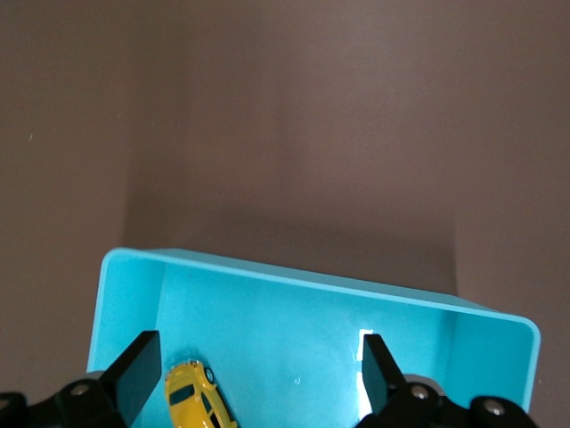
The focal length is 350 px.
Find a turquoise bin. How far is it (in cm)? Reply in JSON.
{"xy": [278, 332], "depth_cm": 34.6}
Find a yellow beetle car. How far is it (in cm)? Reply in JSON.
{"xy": [197, 405], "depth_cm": 31.7}
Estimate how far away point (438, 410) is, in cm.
9.8
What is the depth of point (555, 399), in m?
0.338
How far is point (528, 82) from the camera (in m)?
0.336
